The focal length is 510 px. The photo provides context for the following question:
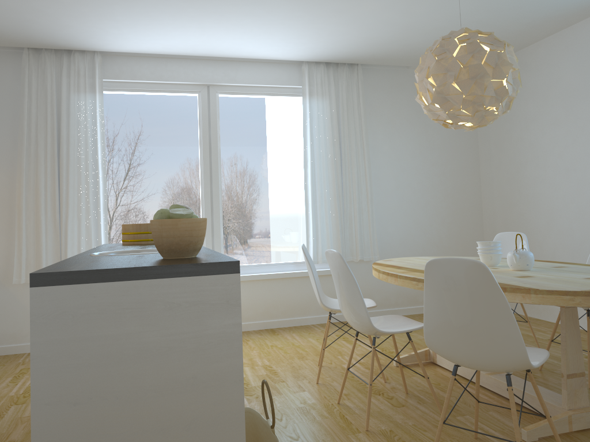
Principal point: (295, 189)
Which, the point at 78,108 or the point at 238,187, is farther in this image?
the point at 238,187

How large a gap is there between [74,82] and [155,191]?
1.25m

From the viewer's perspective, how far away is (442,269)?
79.0 inches

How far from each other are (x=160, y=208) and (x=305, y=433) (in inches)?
116

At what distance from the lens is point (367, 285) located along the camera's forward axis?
539 centimetres

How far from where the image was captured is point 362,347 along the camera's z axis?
4180mm

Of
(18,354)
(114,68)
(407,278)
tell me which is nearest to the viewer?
(407,278)

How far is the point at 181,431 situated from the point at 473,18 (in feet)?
13.0

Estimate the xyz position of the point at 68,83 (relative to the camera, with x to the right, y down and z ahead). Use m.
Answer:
(-2.07, -0.97, 4.68)

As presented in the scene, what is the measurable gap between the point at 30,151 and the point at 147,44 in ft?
4.63

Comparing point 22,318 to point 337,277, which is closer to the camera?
point 337,277

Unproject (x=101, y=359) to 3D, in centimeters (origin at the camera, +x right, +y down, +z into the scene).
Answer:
(-56, 50, 148)

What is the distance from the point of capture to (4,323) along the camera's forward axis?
444 centimetres

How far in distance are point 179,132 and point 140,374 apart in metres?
3.79

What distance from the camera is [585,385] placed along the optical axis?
2513 mm

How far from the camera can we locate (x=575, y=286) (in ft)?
7.38

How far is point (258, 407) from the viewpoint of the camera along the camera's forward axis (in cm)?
294

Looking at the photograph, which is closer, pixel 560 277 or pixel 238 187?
pixel 560 277

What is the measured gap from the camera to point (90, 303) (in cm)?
148

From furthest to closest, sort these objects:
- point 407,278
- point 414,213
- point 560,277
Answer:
point 414,213
point 407,278
point 560,277

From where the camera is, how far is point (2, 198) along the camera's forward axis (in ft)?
14.8

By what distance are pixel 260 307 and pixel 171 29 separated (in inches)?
107

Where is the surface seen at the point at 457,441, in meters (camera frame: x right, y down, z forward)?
(0.76, 1.19, 2.40)
